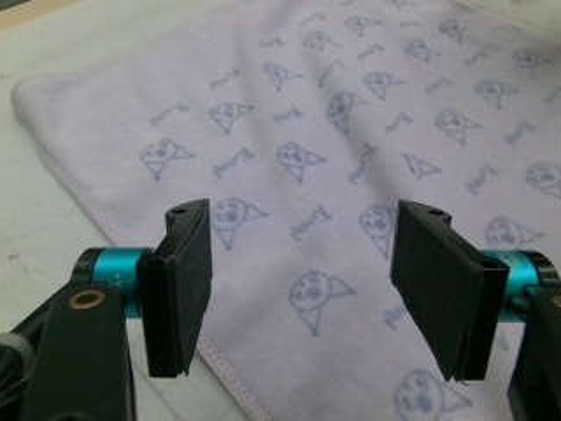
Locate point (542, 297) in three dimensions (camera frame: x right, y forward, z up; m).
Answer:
(0.047, 0.069, -0.016)

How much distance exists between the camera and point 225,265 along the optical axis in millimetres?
181

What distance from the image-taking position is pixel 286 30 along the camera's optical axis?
1.024 feet

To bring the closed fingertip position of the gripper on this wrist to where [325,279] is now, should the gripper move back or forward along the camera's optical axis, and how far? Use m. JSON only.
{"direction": "forward", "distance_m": 0.066}

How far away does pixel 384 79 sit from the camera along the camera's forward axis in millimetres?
276

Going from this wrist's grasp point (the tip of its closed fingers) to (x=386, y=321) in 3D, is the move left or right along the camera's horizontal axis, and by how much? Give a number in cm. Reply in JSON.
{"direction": "right", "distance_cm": 4.1}

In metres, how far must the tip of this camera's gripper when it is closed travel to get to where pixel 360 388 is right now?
0.08

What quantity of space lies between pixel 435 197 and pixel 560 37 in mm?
228

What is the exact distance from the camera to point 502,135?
246mm

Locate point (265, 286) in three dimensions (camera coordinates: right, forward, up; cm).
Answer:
(-0.7, 17.6, -3.5)

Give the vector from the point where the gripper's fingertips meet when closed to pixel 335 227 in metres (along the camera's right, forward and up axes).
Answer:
(0.023, 0.084, -0.001)

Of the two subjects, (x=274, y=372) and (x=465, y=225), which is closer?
(x=274, y=372)

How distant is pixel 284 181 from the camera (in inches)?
8.44

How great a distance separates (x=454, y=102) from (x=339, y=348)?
0.631 feet

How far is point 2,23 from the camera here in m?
0.31

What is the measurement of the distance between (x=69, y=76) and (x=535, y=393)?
307 mm

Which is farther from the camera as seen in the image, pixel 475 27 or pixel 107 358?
pixel 475 27

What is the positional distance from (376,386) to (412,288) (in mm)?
77

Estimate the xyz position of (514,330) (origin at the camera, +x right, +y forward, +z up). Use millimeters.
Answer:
(102, 169, -53)

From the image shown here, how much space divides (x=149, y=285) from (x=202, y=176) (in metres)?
0.15

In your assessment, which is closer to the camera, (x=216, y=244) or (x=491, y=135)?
(x=216, y=244)

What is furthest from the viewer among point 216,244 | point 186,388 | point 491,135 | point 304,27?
point 304,27

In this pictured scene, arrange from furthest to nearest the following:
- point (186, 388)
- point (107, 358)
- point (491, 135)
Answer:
point (491, 135) → point (186, 388) → point (107, 358)

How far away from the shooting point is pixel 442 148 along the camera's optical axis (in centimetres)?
23.7

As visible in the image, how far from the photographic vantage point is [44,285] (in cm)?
17.1

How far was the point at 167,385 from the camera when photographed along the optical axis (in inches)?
5.84
